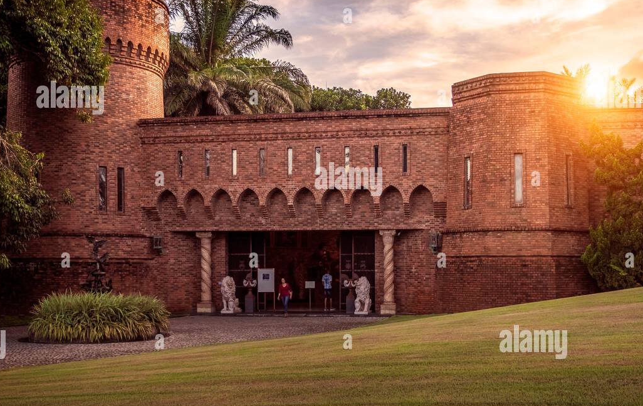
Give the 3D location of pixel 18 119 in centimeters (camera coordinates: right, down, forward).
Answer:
(-1117, -309, 2800)

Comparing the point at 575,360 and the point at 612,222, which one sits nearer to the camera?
the point at 575,360

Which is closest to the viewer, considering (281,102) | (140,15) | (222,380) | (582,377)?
(582,377)

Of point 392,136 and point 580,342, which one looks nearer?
point 580,342

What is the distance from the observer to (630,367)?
877 cm

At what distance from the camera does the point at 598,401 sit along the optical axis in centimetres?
777

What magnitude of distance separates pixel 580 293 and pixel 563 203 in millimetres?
3051

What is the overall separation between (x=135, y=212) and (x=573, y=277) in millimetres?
16283

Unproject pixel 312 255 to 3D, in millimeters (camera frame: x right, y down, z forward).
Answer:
(-463, 2729, 38490)

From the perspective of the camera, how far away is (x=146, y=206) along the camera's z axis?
1150 inches

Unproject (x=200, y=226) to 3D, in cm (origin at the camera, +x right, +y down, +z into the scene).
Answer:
(-470, 92, 2931)

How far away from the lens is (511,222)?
2478cm

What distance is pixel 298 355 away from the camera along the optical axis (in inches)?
481

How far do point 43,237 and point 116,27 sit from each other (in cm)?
815

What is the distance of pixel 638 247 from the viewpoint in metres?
23.8

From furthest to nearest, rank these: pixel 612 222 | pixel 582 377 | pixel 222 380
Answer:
pixel 612 222, pixel 222 380, pixel 582 377

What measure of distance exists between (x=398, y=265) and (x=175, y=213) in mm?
8987

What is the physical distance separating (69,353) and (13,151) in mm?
7063

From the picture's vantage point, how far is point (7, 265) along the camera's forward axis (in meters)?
18.3

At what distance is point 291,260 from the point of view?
39.0 metres

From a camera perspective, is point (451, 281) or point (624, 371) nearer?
point (624, 371)

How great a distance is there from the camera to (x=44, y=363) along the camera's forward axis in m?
15.4

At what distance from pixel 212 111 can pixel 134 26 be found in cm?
1315
